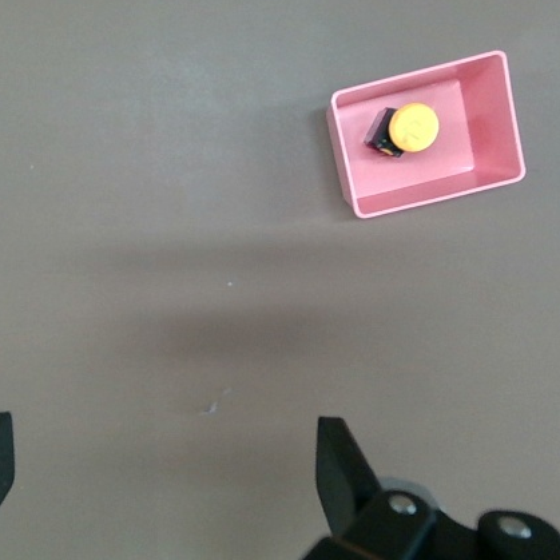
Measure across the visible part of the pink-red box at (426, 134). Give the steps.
Actual span: about 11.3 cm
Edge pixels: (411, 73), (443, 200)
Span in pixels = sqrt((443 - 411)^2 + (200 - 73)^2) = 131 px
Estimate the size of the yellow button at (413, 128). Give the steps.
Actual span: about 3.8 cm
Edge pixels: (413, 103), (413, 151)
Span in pixels = 151 - 103 = 48 px
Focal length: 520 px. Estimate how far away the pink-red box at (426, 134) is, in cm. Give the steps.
Depth = focal length * actual span / span in pixels = 520 * 11.3 / 131 = 44.9 cm
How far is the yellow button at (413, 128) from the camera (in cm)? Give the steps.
Depth = focal length * actual span / span in pixels = 520 * 3.8 / 48 = 41.2 cm
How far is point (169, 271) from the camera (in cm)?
52.4
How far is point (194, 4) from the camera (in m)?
0.486
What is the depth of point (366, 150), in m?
0.497
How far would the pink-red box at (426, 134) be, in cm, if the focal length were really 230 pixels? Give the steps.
Depth = focal length * actual span / span in pixels = 230 * 11.3 / 131 = 19.8 cm
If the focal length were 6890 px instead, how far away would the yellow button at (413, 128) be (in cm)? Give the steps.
Depth = focal length * actual span / span in pixels = 6890 * 3.8 / 48 = 545.5 cm
